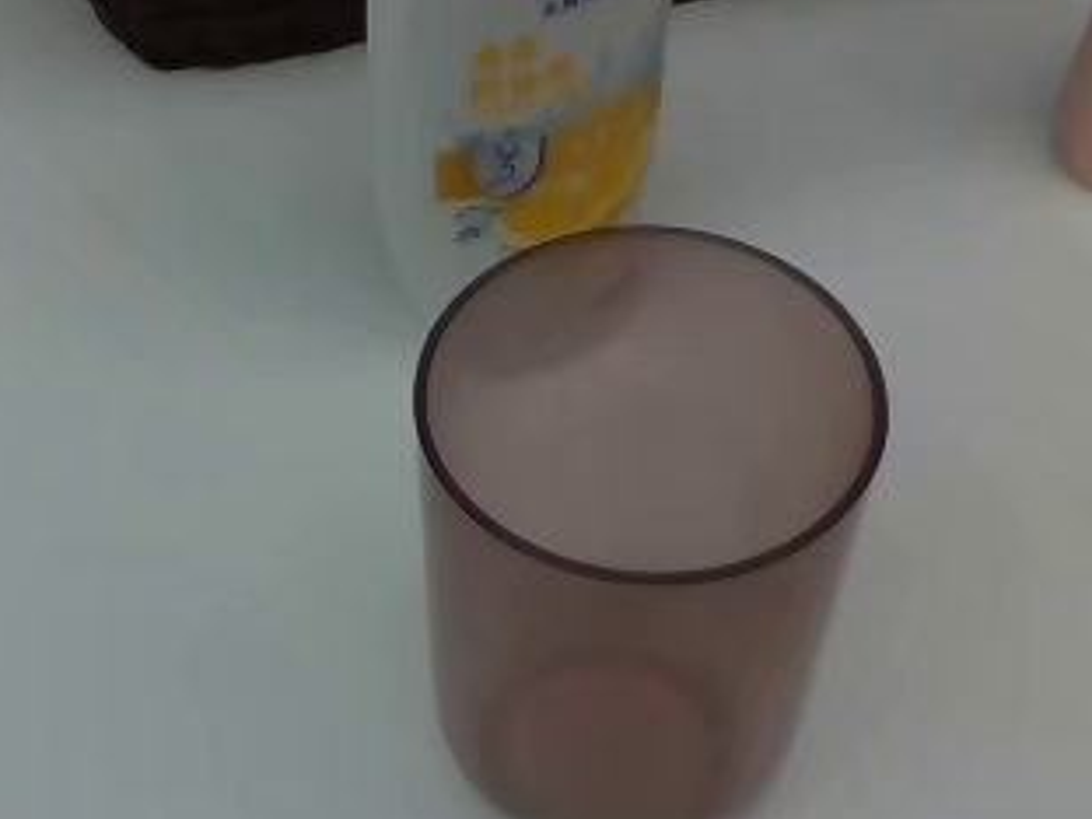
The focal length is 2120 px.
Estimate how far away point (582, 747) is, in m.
0.352
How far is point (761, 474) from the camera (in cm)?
35.4
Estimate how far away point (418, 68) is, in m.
0.387
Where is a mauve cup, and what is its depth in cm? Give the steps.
Pixel: (649, 400)
Endpoints: (428, 535), (852, 535)
Size in the image = 852 - 428 = 424 px
True size ≈ 6.6 cm
Depth = focal length * true size / size in the image = 2120 * 6.6 / 424 = 33.0 cm
